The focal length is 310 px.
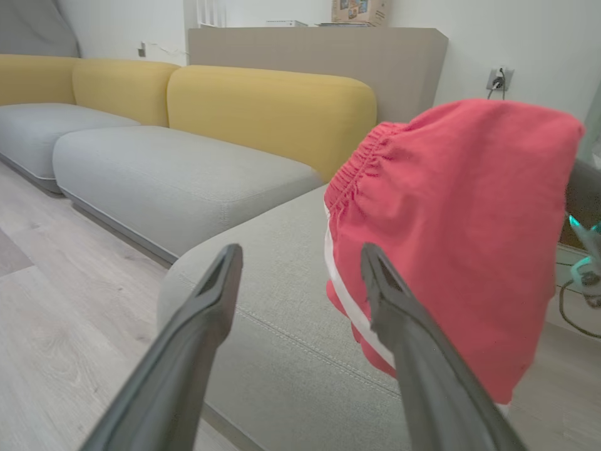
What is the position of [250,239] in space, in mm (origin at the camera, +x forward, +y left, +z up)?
(610, 98, -27)

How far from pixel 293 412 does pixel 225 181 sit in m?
0.668

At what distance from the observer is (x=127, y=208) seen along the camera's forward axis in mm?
1089

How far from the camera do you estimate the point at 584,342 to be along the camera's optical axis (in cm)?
89.3

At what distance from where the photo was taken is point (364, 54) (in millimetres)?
1255

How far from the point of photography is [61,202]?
1.516m

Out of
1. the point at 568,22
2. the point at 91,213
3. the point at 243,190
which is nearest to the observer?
the point at 243,190

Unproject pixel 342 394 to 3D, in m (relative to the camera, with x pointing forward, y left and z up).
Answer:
(0.387, -0.052, -0.212)

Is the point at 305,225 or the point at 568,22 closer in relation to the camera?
the point at 305,225

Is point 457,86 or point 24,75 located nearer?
point 457,86

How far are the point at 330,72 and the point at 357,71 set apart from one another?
5.33 inches

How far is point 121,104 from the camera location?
6.326ft

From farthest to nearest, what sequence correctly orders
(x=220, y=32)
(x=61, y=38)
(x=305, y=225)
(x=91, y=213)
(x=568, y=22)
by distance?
(x=61, y=38) → (x=220, y=32) → (x=91, y=213) → (x=568, y=22) → (x=305, y=225)

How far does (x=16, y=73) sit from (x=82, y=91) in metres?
0.391

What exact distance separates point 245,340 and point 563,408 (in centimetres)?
79.6

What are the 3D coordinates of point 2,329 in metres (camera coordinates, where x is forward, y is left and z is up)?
(0.798, 0.783, -0.275)

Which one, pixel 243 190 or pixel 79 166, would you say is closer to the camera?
pixel 243 190

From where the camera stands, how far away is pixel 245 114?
1396 millimetres

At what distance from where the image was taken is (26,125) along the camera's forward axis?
1.500m

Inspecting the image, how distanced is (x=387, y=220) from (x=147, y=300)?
95.4 centimetres

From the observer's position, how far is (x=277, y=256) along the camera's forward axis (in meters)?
0.556

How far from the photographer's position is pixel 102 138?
126.9 centimetres

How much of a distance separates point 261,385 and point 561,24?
1.549 m
